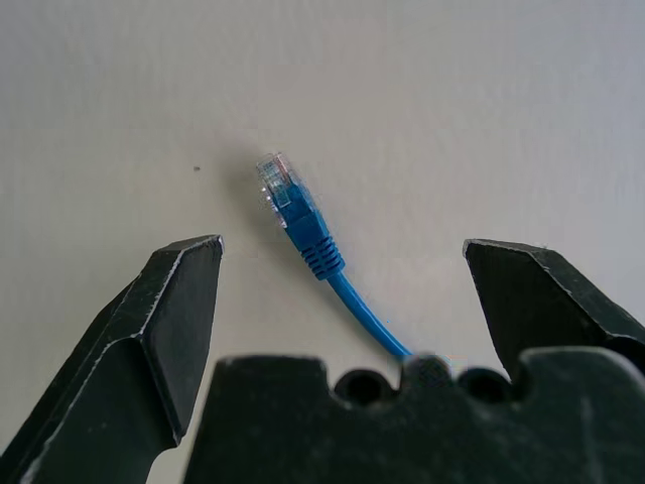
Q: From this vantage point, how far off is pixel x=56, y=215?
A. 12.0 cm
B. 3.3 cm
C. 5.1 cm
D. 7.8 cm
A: A.
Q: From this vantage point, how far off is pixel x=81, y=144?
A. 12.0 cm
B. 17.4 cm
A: A.
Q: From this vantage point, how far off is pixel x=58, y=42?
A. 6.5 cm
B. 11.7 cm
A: B.
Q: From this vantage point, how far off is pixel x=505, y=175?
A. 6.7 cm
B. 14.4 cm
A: B.
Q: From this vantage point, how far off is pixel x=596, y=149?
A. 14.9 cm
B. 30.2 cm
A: A.
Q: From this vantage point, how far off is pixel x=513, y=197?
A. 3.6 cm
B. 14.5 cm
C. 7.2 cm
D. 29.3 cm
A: B.
